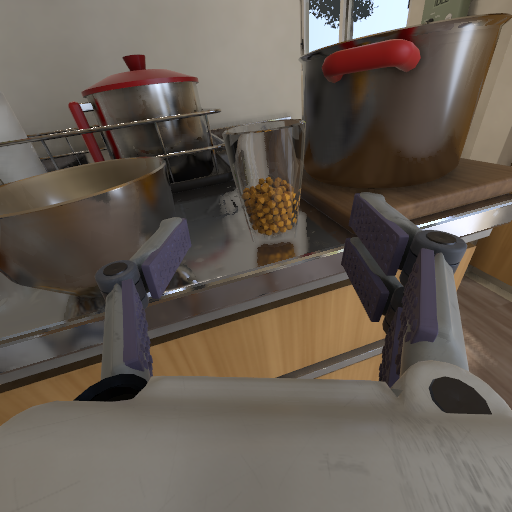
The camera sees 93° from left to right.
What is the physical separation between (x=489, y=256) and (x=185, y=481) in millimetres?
1741

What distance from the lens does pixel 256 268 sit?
206 millimetres

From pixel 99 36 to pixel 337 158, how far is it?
63.8cm

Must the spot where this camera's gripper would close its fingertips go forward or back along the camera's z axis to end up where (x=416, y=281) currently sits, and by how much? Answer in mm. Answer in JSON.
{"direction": "back", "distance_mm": 64}

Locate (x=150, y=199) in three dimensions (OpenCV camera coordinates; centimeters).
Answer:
(-7.5, -4.0, 17.1)

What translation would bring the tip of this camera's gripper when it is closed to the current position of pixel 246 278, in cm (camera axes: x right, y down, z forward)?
(-1.4, 2.7, 7.3)

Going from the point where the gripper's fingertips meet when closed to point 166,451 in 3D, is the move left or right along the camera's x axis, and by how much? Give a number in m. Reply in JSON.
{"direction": "left", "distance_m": 0.017}

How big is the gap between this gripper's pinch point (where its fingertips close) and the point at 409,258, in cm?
6.6

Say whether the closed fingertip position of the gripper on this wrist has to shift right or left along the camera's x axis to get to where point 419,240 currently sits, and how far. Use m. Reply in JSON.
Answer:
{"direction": "right", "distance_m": 0.049}

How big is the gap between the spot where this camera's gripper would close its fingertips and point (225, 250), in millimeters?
112

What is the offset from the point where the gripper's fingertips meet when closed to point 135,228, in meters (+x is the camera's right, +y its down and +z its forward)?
(-0.088, -0.011, 0.036)

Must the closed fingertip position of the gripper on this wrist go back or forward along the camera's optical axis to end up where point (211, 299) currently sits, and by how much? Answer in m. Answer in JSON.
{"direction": "forward", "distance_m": 0.074}

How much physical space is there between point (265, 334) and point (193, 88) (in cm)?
40.6

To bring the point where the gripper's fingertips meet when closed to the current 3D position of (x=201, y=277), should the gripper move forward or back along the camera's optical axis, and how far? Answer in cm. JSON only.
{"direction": "forward", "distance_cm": 7.4}

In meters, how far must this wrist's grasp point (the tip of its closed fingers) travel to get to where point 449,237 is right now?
0.08

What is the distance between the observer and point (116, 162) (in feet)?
0.80

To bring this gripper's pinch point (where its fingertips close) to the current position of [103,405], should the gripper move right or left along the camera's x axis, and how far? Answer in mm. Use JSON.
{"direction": "left", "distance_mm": 30}

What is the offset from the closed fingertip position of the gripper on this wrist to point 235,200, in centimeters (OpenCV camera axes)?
(-3.5, -7.2, 22.0)

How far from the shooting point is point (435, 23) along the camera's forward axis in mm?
183

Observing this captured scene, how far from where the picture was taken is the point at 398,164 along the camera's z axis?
0.24 meters
